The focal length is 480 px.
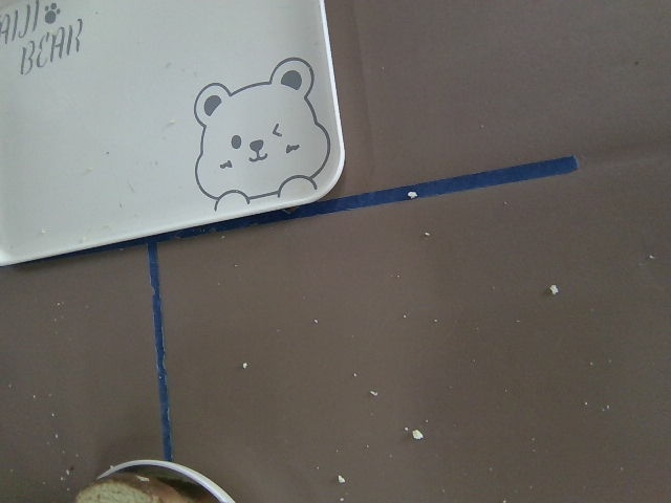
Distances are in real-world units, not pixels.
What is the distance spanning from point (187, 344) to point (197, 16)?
266 mm

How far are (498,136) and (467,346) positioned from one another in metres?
0.136

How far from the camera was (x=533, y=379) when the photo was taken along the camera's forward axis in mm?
299

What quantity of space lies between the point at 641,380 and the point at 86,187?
44.7 centimetres

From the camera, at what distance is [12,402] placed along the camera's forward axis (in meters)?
0.466

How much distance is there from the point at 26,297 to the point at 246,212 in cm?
25.8

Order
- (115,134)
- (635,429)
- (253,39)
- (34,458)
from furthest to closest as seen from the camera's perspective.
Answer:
1. (34,458)
2. (115,134)
3. (253,39)
4. (635,429)

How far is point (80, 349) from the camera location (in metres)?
0.435

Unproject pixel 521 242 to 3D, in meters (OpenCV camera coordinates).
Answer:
(0.115, -0.005, 0.302)

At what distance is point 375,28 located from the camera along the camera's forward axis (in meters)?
0.339

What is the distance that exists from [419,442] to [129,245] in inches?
11.16

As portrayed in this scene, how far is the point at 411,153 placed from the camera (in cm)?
32.9

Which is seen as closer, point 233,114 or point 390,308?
point 390,308

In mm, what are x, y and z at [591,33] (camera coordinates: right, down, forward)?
(153, -130, 290)

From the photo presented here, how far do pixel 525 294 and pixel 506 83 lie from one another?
134 mm

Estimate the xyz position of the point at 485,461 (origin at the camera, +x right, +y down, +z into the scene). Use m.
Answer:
(0.095, 0.135, 0.308)

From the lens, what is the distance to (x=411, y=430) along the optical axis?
0.325 metres

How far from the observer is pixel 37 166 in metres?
0.457

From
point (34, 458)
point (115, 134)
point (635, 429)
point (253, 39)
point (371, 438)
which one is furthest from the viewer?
point (34, 458)

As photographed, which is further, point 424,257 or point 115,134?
point 115,134

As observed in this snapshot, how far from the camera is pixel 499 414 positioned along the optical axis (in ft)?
1.001

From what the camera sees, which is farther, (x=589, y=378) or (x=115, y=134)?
(x=115, y=134)

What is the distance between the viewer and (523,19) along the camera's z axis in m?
0.304
